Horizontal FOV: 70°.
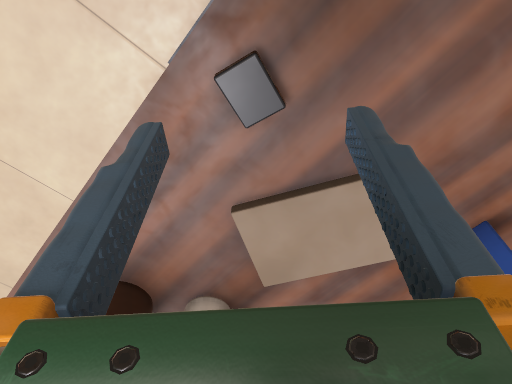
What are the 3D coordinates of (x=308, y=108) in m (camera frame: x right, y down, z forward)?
(0.040, -0.063, 0.277)

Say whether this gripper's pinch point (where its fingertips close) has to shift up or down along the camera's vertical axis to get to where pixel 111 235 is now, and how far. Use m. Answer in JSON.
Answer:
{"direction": "down", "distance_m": 0.040}

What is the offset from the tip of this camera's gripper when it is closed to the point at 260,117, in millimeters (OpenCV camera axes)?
(4, -28, 105)

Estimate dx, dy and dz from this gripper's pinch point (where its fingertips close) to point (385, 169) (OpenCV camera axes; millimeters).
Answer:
(41, 20, -50)

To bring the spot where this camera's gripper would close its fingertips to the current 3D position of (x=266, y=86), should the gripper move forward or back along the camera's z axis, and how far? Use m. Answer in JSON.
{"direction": "forward", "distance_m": 0.092}

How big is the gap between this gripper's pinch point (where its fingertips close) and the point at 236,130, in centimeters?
12.4

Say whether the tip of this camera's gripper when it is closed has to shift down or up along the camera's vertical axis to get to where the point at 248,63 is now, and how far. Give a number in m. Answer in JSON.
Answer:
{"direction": "up", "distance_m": 0.060}

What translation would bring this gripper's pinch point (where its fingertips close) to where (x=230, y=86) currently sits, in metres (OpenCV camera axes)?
(-0.017, -0.047, 0.092)

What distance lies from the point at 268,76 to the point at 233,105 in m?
0.032

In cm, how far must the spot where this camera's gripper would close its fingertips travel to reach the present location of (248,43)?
11.3

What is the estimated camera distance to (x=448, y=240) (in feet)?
0.285

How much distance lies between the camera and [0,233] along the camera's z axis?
1.380 m

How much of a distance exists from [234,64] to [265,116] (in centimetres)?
4.3

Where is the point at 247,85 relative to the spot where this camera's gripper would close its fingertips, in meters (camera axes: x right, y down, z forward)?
(-0.006, -0.047, 0.091)

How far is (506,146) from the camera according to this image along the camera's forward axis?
29.4 cm

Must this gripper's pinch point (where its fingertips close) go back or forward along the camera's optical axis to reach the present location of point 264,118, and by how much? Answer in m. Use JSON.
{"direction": "forward", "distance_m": 0.105}

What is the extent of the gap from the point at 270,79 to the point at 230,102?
0.108 feet

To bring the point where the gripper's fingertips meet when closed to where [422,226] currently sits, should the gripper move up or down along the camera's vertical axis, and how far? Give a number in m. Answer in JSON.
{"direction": "down", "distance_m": 0.036}

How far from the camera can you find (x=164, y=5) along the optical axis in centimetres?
94.0

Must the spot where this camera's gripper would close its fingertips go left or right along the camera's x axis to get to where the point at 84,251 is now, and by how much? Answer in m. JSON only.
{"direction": "left", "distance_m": 0.044}
